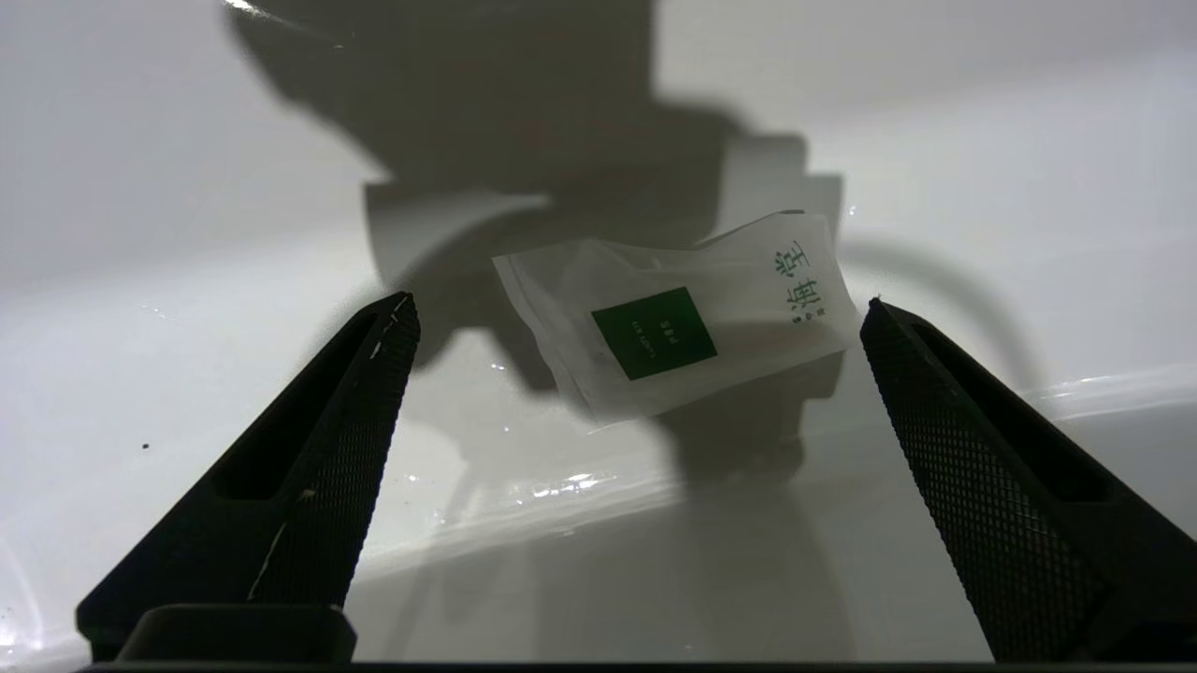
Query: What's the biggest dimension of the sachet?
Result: close to 89 millimetres
